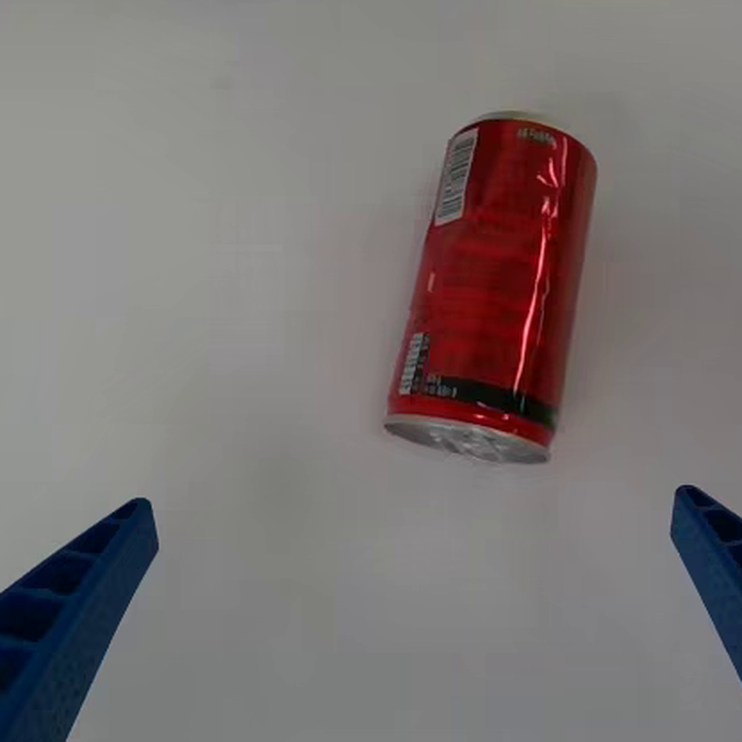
(1) What's the grasp width for the can?
Solution: 5.0 cm
(2) The can — how long is it?
Solution: 10.8 cm
